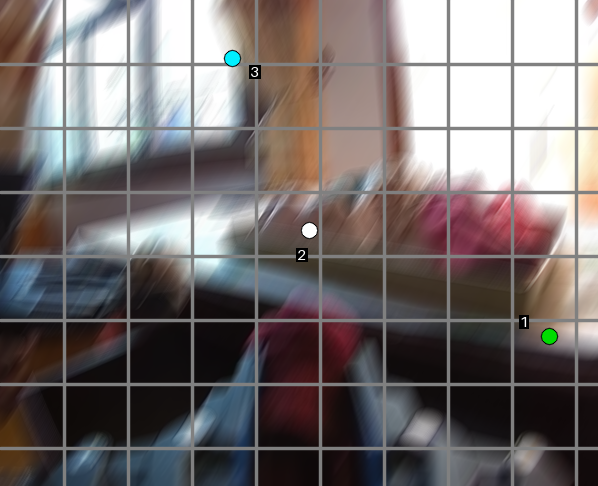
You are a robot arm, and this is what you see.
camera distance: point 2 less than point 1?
nope

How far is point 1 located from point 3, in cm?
164

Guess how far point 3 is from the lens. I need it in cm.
146

